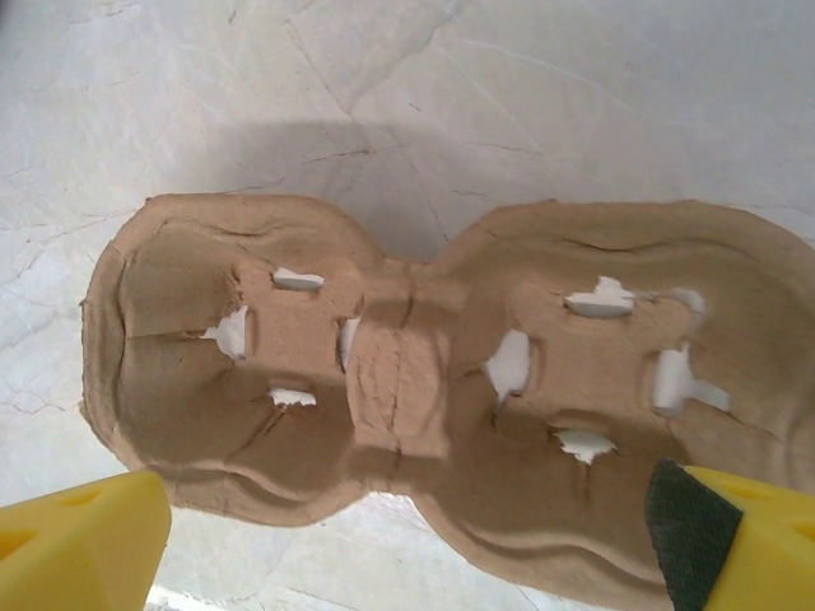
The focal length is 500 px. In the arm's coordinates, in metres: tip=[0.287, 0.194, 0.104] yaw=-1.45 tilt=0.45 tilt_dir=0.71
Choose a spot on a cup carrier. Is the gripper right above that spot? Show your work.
Cup carrier: pixel (420, 395)
Where the gripper would land: (463, 403)
Offset right in the image ≈ -0.009 m
Offset up in the image ≈ 0.005 m
Image right, in the arm's axes = (cos(yaw), sin(yaw)) = (cos(-1.45), sin(-1.45)) = (0.121, -0.993)
Image up, in the arm's axes = (-sin(yaw), cos(yaw)) = (0.993, 0.121)
Move = offset right × image right + offset up × image up = -0.009 × (0.121, -0.993) + 0.005 × (0.993, 0.121) = (0.004, 0.010) m
Target = tip + move = (0.287, 0.194) + (0.004, 0.010) = (0.291, 0.204) m
Distance to move = √(0.004² + 0.010²) = 0.011 m
Lined up (within 0.02 m)? 0.011 < 0.02, so yes
